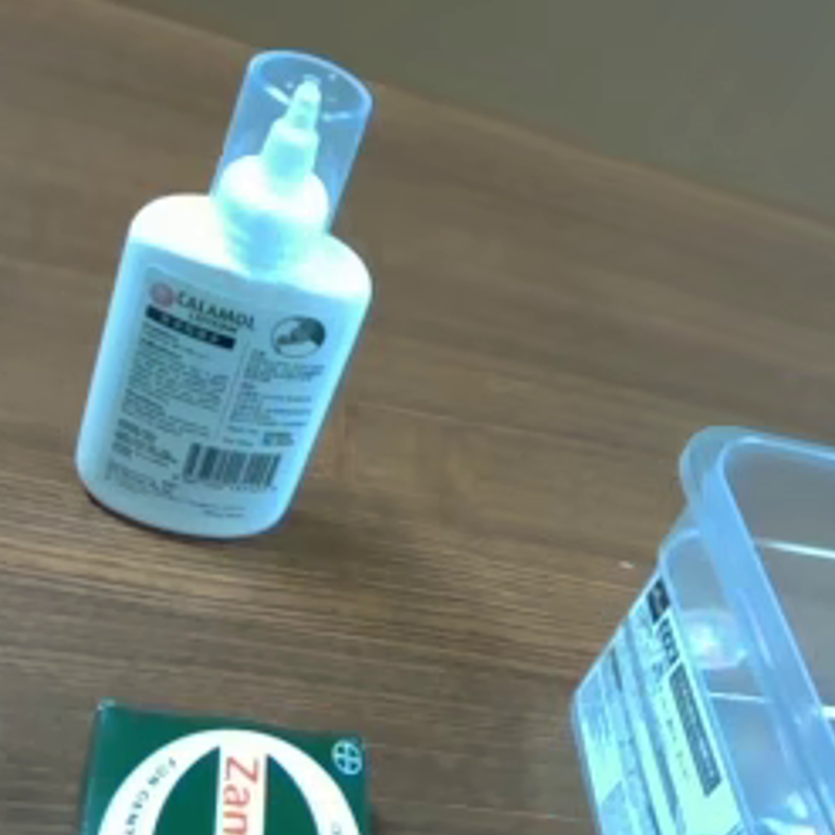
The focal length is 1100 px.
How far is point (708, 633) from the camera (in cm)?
25.6
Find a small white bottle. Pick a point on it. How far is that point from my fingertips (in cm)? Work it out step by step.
Where the fingertips would meet: pixel (433, 722), depth: about 9.5 cm
Small white bottle: pixel (241, 299), depth: about 26.4 cm
Ahead = object depth - fingertip depth = 26.4 - 9.5 = 16.9 cm
Right of the fingertips: about -4.8 cm
Down from the fingertips: about -4.2 cm
Straight-line distance = sqrt(ahead^2 + right^2 + down^2) = sqrt(16.9^2 + (-4.8)^2 + (-4.2)^2) = 18.1 cm
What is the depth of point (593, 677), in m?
0.311
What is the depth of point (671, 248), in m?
0.581
